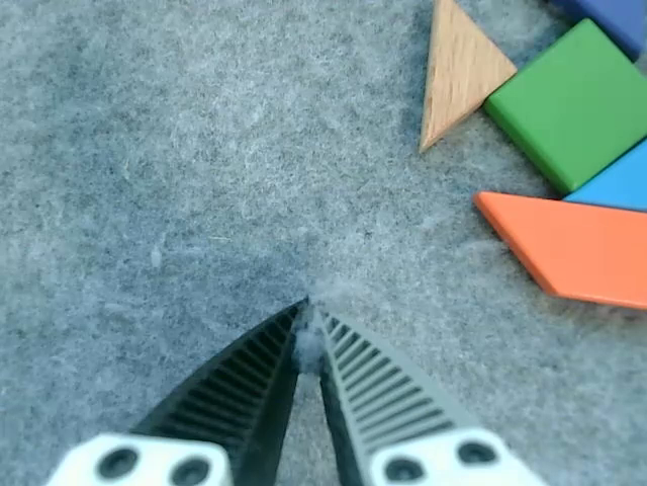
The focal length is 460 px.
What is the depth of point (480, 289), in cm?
12.9
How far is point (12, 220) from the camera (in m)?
0.147
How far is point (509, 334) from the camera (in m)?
0.127
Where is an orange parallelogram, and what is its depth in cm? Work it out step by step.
Location: (576, 248)
Opposite edges: (554, 294), (566, 203)
Size in the image = √((566 - 554)² + (294 - 203)²) = 92 px
True size ≈ 2.4 cm
Depth = focal length · true size / size in the image = 460 · 2.4 / 92 = 12.0 cm
